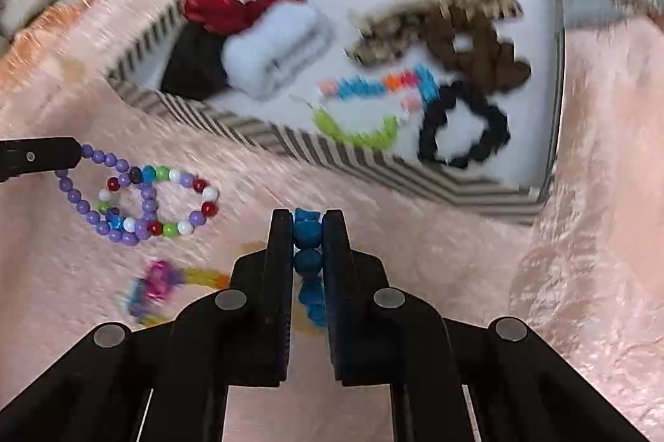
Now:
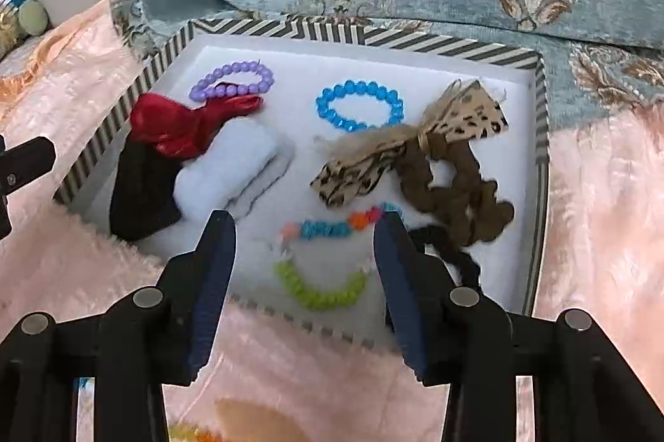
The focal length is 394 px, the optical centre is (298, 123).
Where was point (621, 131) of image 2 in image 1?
[638, 31]
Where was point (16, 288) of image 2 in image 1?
hidden
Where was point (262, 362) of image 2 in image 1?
[293, 204]
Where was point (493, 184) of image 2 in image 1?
[509, 46]
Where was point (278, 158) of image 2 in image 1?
[318, 33]
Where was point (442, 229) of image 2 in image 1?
[468, 85]
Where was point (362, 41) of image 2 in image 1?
out of view
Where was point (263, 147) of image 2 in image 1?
[304, 20]
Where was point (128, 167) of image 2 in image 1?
[181, 43]
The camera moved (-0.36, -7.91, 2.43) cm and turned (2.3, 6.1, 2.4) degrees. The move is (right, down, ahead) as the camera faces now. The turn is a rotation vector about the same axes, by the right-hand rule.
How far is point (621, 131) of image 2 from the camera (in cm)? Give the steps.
Match in image 1: (638, 31)
Lens distortion: too large to triangulate
Depth ≈ 22.2 cm
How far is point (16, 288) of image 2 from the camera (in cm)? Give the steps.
Match in image 1: hidden, so can't triangulate
Depth ≈ 23.5 cm
